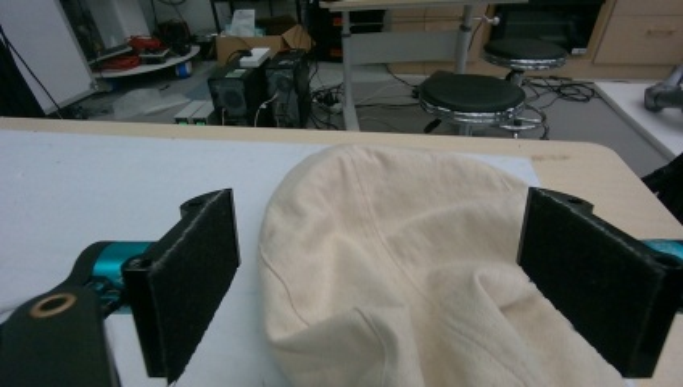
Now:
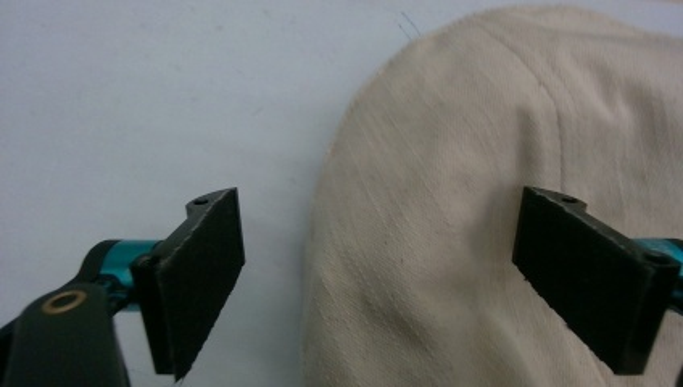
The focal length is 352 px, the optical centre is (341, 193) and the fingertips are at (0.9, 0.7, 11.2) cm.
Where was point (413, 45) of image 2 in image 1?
[310, 156]
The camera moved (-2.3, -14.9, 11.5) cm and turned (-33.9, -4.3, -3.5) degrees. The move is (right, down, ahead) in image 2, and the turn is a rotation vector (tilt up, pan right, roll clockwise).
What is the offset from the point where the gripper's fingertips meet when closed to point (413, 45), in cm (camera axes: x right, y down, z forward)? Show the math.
Same point in image 1: (310, 156)
Lens distortion: small
Corrected for the turn = (310, 156) rotated by (33.9, 4.3, 3.5) degrees = (343, -102)
Parallax in y = -102 - 45 = -147 px
Pixels from centre = -102 - 193 = -295 px
Depth = (focal length · move down - pixels from centre · move ahead) / parallax = (352 · (-14.9) - (-295) · 11.5) / (-147) = (-5244.8 - (-3392.5)) / (-147) = -1852.3 / (-147) = 12.6 cm
Right of the camera = (x - centre x) · depth / focal length = (413 - 341) · 12.6 / 352 = 2.6 cm
Down from the camera = (y - centre y) · depth / focal length = (45 - 193) · 12.6 / 352 = -5.3 cm
Offset = (right, down, depth) - fingertips = (2.6, -5.3, 12.6) - (0.9, 0.7, 11.2) = (1.7, -6.0, 1.4) cm
If I closed now, would that point be between the fingertips? no
